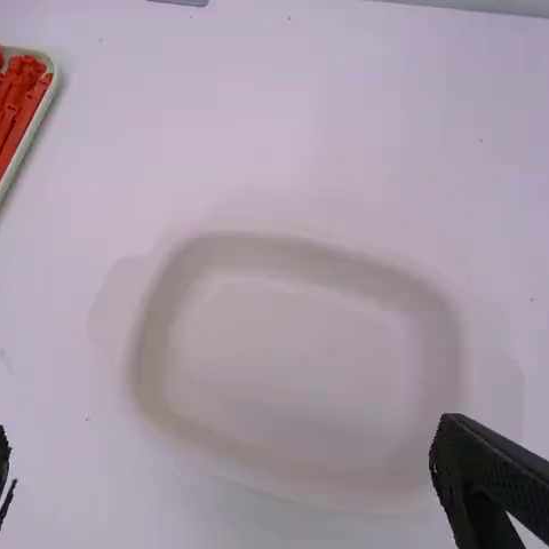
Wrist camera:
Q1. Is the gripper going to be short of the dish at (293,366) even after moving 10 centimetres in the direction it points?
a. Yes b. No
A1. a

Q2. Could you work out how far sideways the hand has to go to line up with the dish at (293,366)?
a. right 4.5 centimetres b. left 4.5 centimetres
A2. a

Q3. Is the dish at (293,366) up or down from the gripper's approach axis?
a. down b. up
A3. a

